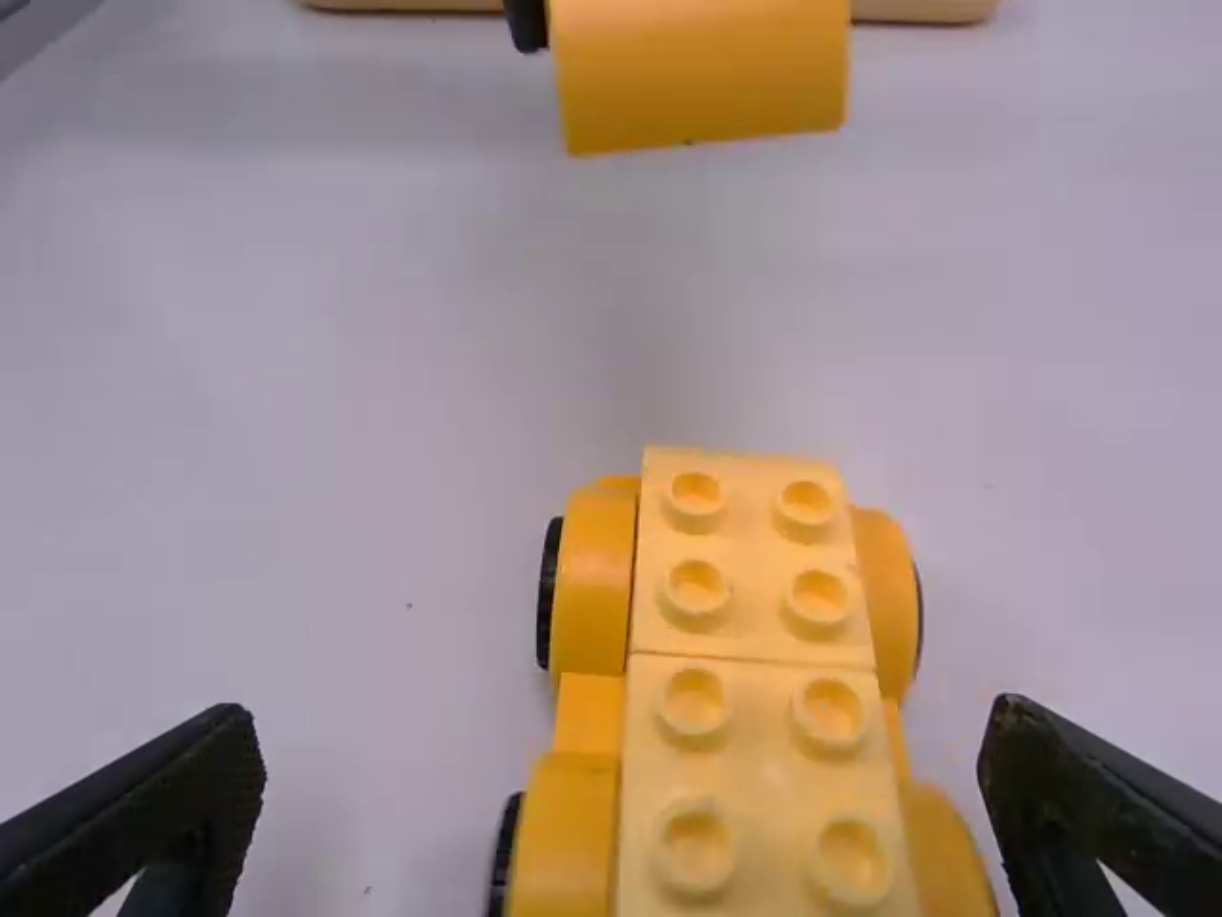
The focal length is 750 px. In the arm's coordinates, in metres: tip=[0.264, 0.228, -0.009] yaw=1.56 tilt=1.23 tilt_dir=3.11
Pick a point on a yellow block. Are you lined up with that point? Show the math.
Yellow block: pixel (652, 71)
Spot straight below the gripper: (618, 741)
Gap right in the image ≈ 0.001 m
Gap up in the image ≈ 0.045 m
Image right, in the arm's axes = (cos(yaw), sin(yaw)) = (cos(1.56), sin(1.56)) = (0.011, 1.000)
Image up, in the arm's axes = (-sin(yaw), cos(yaw)) = (-1.000, 0.011)
Move = gap right × image right + gap up × image up = 0.001 × (0.011, 1.000) + 0.045 × (-1.000, 0.011) = (-0.045, 0.001) m
New position = tip + move = (0.264, 0.228) + (-0.045, 0.001) = (0.219, 0.229) m
Length of the move = √((-0.045)² + 0.001²) = 0.045 m
Lined up (within 0.02 m)? 0.045 ≥ 0.02, so no
